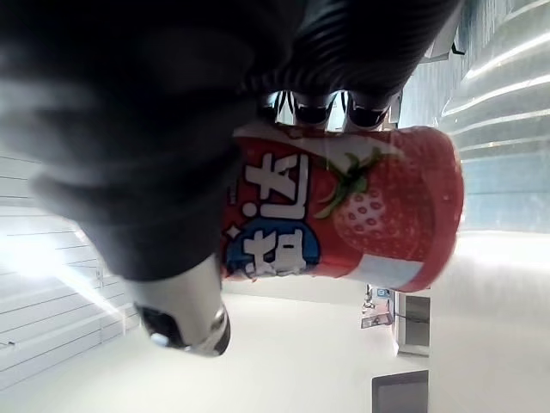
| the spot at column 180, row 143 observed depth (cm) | 5.1 |
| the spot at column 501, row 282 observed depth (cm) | 28.8 |
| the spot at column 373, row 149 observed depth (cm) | 9.5 |
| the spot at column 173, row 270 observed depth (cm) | 6.8 |
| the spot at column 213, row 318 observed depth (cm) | 8.2 |
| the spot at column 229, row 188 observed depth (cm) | 9.0 |
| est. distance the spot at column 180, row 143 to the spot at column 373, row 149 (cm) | 7.2 |
